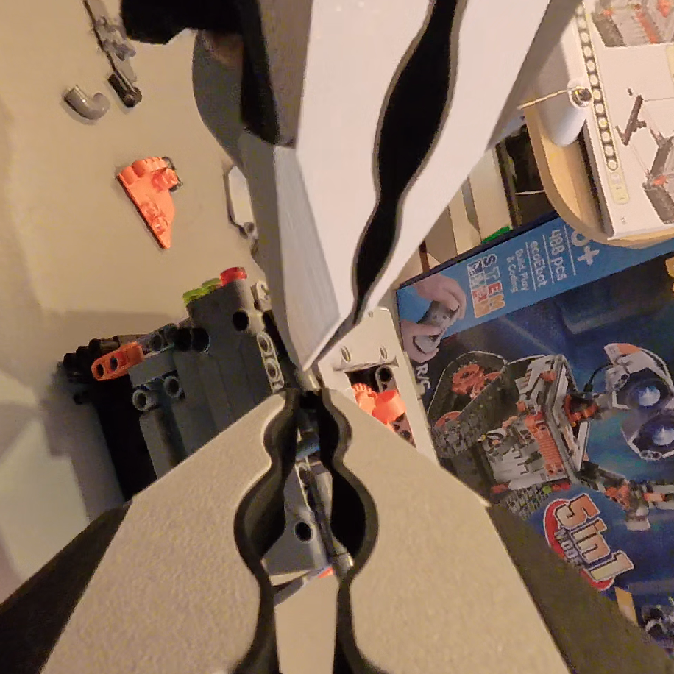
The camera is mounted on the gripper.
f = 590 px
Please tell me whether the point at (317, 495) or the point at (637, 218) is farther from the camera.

point at (637, 218)

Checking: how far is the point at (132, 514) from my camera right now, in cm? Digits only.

8.7

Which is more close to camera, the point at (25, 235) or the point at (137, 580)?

point at (137, 580)

